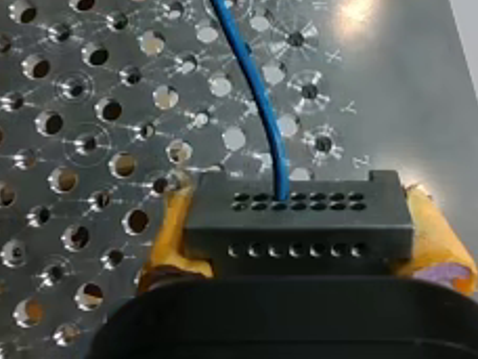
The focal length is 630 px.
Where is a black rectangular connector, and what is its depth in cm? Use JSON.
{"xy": [336, 231], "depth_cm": 10.9}
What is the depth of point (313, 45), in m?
0.232
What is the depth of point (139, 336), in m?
0.079
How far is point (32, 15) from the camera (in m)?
0.220
